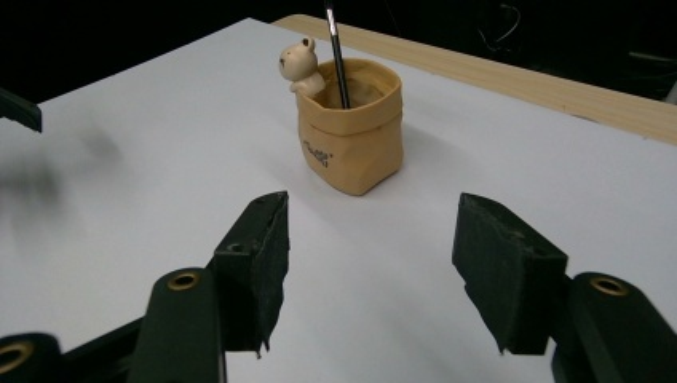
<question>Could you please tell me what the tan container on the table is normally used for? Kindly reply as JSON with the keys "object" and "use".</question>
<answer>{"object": "tan container", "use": "holding pens, brushes and similar items upright"}</answer>
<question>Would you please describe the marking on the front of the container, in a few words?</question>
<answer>Small dark lettering or scribble-like print</answer>
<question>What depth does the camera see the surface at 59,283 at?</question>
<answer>25.2 centimetres.</answer>
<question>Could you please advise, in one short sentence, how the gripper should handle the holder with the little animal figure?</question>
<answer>Please grip it gently around the body, keeping it upright and avoiding the little figure on the rim.</answer>
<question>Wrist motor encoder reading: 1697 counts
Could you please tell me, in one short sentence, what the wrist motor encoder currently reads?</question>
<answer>The wrist motor encoder reads 1697 counts.</answer>
